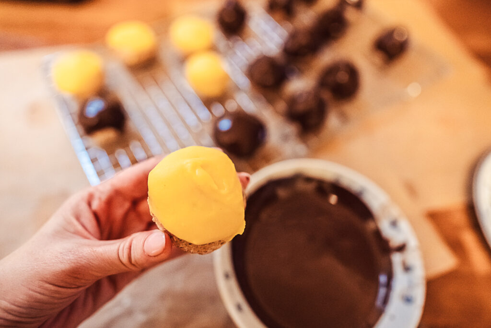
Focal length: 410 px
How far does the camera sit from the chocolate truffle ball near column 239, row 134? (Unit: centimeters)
32.7cm.
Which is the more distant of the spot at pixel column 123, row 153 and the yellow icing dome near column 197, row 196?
The spot at pixel column 123, row 153.
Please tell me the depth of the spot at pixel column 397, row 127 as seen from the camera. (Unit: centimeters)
38.0cm.
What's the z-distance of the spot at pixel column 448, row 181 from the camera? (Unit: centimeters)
34.8cm.
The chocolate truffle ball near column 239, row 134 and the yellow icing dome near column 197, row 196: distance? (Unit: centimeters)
12.8cm.
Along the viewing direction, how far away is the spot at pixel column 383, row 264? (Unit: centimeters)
27.2cm.
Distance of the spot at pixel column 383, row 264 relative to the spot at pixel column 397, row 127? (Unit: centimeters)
15.5cm.
